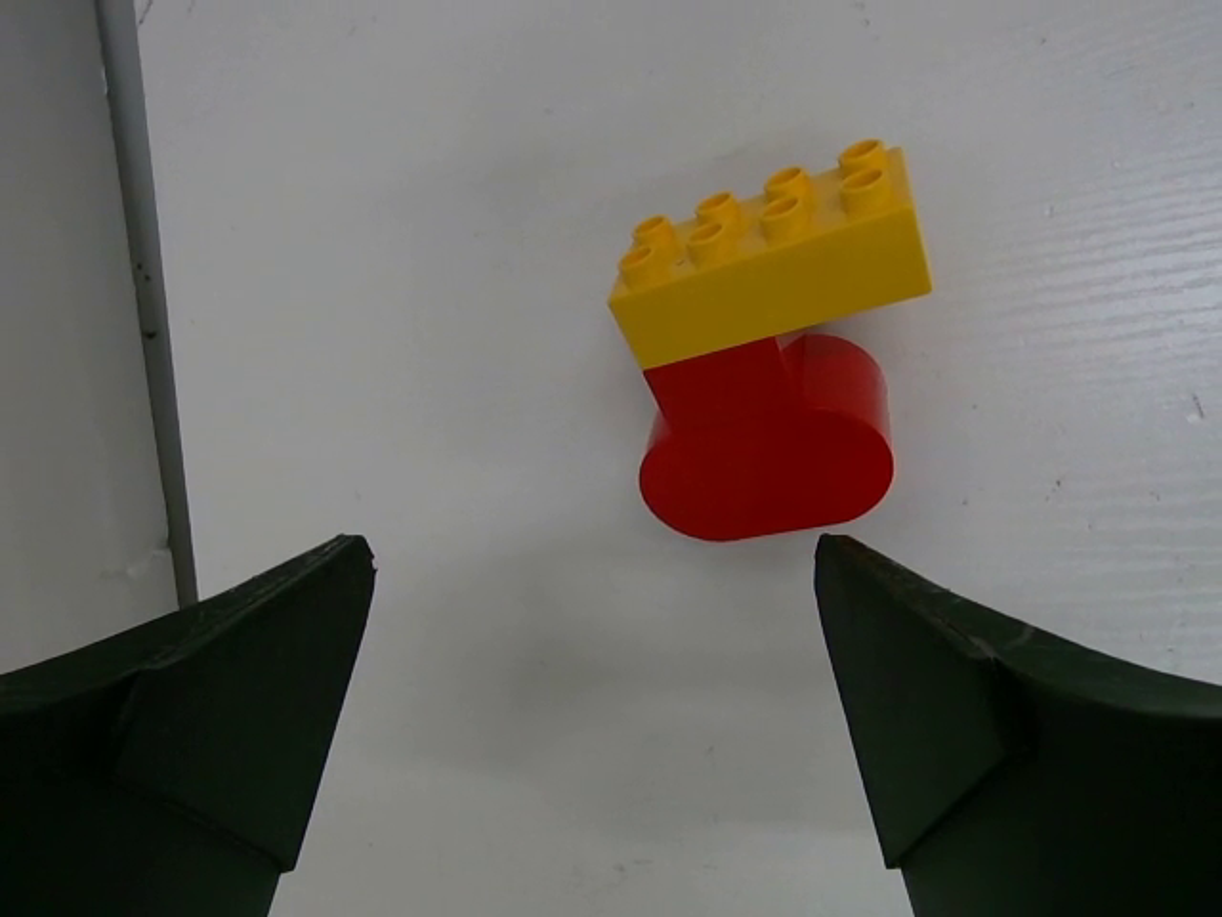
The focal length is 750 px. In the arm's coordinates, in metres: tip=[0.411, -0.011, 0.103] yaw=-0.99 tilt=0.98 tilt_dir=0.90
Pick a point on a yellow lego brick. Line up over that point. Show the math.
Yellow lego brick: pixel (821, 249)
Going straight down, the gripper lands at: (683, 533)
Offset right in the image ~ 0.044 m
Offset up in the image ~ 0.058 m
Image right, in the arm's axes = (cos(yaw), sin(yaw)) = (cos(-0.99), sin(-0.99)) = (0.549, -0.836)
Image up, in the arm's axes = (-sin(yaw), cos(yaw)) = (0.836, 0.549)
Move = offset right * image right + offset up * image up = 0.044 * (0.549, -0.836) + 0.058 * (0.836, 0.549) = (0.073, -0.005) m
New position = tip + move = (0.411, -0.011) + (0.073, -0.005) = (0.484, -0.016) m
Length of the move = sqrt(0.073**2 + (-0.005)**2) = 0.073 m
Lined up to begin with (within 0.02 m)? 0.073 >= 0.02, so no
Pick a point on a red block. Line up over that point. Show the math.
Red block: pixel (770, 444)
Going straight down, the gripper lands at: (683, 533)
Offset right in the image ~ 0.026 m
Offset up in the image ~ 0.022 m
Image right, in the arm's axes = (cos(yaw), sin(yaw)) = (cos(-0.99), sin(-0.99)) = (0.549, -0.836)
Image up, in the arm's axes = (-sin(yaw), cos(yaw)) = (0.836, 0.549)
Move = offset right * image right + offset up * image up = 0.026 * (0.549, -0.836) + 0.022 * (0.836, 0.549) = (0.033, -0.010) m
New position = tip + move = (0.411, -0.011) + (0.033, -0.010) = (0.444, -0.021) m
Length of the move = sqrt(0.033**2 + (-0.010)**2) = 0.034 m
Lined up to begin with (within 0.02 m)? 0.034 >= 0.02, so no
